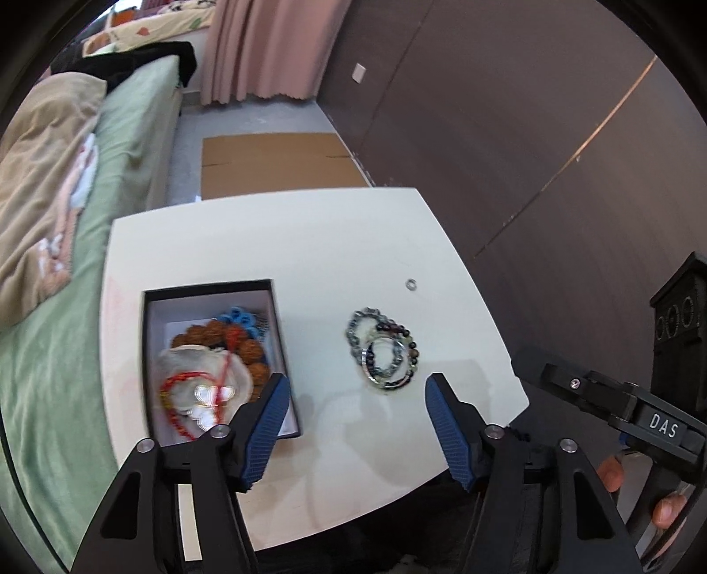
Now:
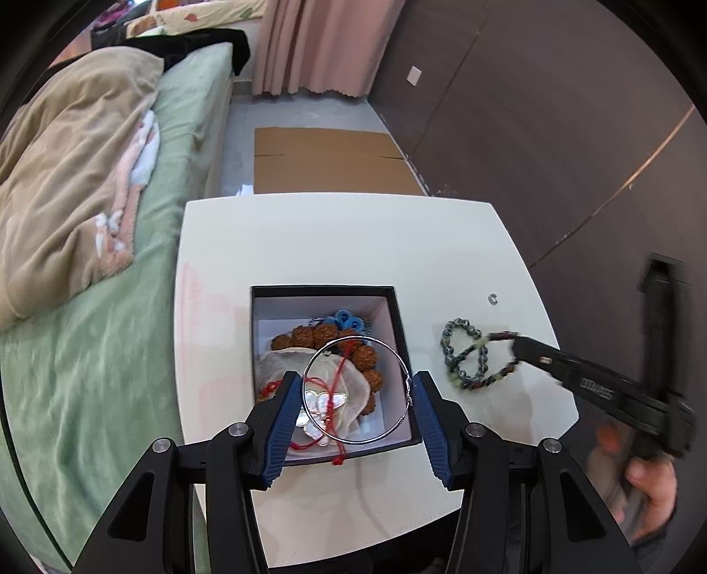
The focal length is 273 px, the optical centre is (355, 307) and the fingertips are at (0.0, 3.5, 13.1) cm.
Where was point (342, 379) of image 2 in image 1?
[230, 372]
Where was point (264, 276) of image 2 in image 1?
[173, 281]
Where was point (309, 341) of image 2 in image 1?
[199, 338]
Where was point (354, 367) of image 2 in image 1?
[240, 360]
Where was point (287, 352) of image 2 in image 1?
[180, 349]
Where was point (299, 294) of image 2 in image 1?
[188, 294]
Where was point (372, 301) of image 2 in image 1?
[260, 296]
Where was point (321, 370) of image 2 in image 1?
[209, 364]
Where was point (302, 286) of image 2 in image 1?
[189, 287]
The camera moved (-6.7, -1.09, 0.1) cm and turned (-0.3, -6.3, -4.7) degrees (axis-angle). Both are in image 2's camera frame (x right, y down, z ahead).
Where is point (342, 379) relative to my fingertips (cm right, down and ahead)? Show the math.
In image 1: (230, 372)
Lens distortion: too large to triangulate
Depth by eye ~ 19.3 cm
Right of the camera = (x - centre x) * depth / focal length = (342 - 355) * 19.3 / 273 = -0.9 cm
Down from the camera = (y - centre y) * depth / focal length = (379 - 307) * 19.3 / 273 = 5.1 cm
Offset = (right, down, depth) - fingertips = (-0.9, 5.1, 19.3) - (0.0, 3.5, 13.1) = (-0.9, 1.6, 6.2) cm
Is that point where the fingertips would close? no
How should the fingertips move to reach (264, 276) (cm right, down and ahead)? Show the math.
In image 1: (173, 281)
Lens distortion: too large to triangulate
Depth by eye ~ 23.8 cm
Right of the camera ~ -8.3 cm
Down from the camera ~ -2.8 cm
Offset = (right, down, depth) - fingertips = (-8.3, -2.8, 23.8) - (0.0, 3.5, 13.1) = (-8.3, -6.3, 10.7) cm
Is that point where the fingertips would close? no
